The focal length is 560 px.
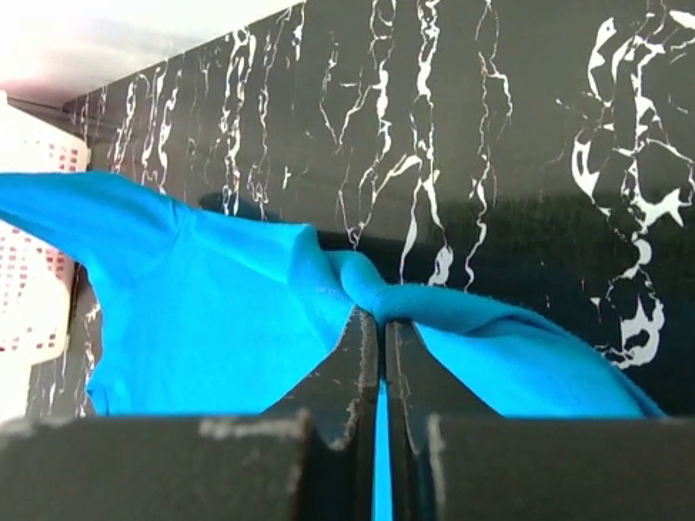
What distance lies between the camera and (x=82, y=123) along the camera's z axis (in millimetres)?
770

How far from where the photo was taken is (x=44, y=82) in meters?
0.72

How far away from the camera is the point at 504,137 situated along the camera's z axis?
0.884 feet

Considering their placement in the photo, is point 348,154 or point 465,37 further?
point 348,154

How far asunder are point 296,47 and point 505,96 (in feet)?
0.65

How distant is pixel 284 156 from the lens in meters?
0.41

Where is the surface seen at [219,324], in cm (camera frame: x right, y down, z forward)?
(-9.7, 4.8, 43.4)

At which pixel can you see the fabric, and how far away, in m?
(213, 309), 0.439 m

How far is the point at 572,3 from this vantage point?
24.6cm

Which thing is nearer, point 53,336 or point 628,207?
point 628,207

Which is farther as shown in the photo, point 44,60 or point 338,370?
point 44,60

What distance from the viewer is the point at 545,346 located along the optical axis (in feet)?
0.65

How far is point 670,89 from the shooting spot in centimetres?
21.2

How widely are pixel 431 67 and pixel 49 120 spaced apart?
74.1 centimetres

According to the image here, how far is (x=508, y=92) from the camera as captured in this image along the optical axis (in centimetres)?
26.9

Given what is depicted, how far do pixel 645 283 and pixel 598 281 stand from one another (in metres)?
0.02

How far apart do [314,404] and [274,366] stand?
11.98 inches

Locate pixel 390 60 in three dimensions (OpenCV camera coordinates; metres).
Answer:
(0.026, -0.121, 0.334)
